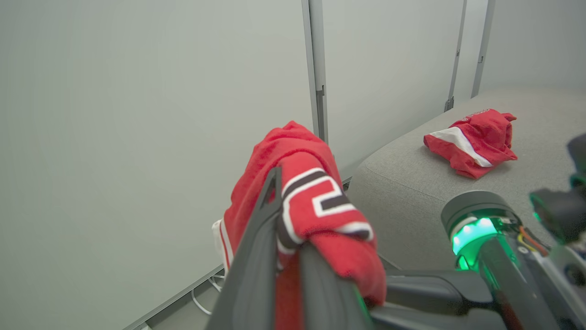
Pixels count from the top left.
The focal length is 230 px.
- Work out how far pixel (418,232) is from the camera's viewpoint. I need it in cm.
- 45.8 cm
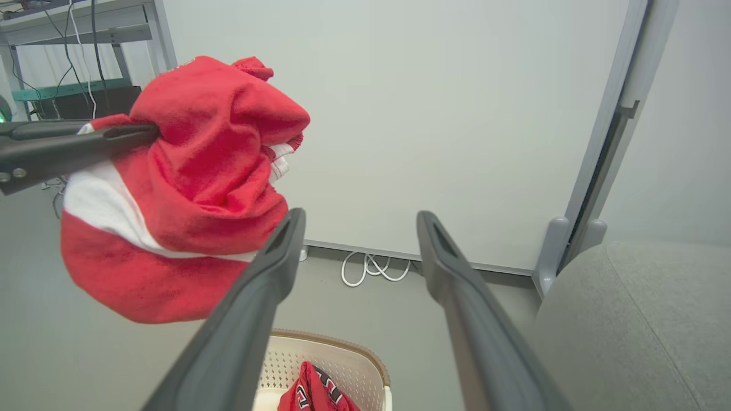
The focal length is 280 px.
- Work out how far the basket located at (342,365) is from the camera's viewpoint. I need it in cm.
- 46.0 cm
